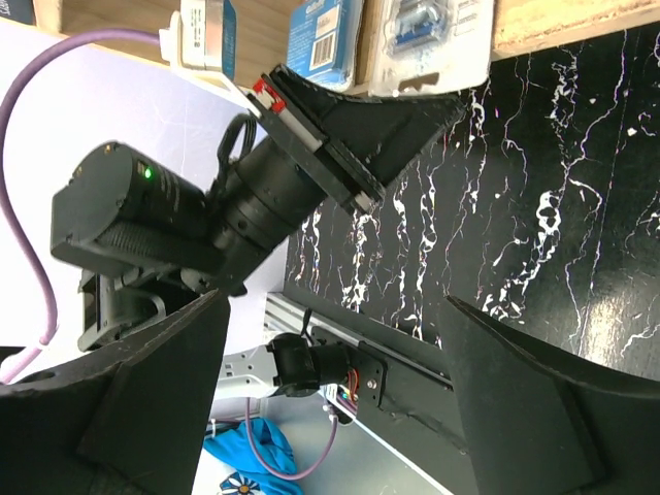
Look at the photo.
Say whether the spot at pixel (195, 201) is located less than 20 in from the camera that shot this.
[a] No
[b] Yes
b
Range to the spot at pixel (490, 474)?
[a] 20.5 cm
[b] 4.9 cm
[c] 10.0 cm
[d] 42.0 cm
c
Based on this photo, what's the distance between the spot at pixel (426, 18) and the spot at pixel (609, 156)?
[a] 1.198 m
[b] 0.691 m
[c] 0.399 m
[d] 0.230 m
d
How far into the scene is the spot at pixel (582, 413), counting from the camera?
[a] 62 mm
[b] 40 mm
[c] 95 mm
a
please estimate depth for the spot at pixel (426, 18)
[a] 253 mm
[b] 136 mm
a
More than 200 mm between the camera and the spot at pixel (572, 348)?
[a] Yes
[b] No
a
